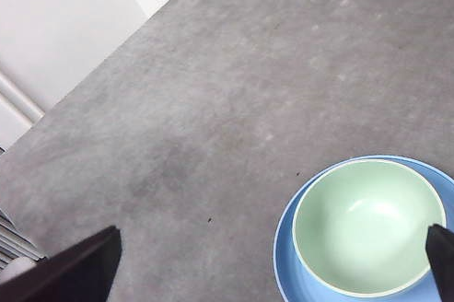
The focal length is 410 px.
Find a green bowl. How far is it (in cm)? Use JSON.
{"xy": [363, 218], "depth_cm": 43.5}
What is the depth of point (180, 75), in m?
0.726
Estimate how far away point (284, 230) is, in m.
0.444
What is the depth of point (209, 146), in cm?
58.6
